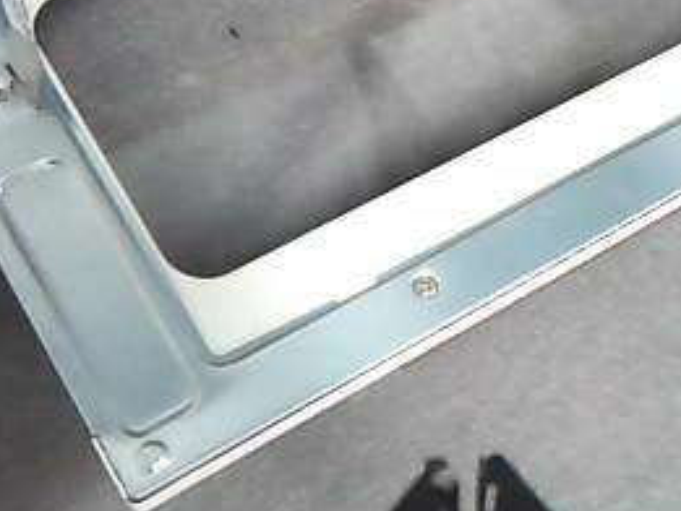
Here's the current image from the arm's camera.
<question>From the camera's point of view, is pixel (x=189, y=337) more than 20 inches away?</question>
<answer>no</answer>
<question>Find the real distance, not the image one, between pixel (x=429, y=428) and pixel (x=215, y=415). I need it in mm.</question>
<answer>My estimate is 74 millimeters.</answer>
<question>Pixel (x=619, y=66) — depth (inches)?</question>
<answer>About 14.7 inches from the camera.</answer>
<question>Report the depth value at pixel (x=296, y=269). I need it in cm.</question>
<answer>Approximately 29.3 centimeters.</answer>
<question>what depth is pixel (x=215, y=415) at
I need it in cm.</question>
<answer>Close to 27.5 centimeters.</answer>
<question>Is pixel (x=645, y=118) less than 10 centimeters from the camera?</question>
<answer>no</answer>
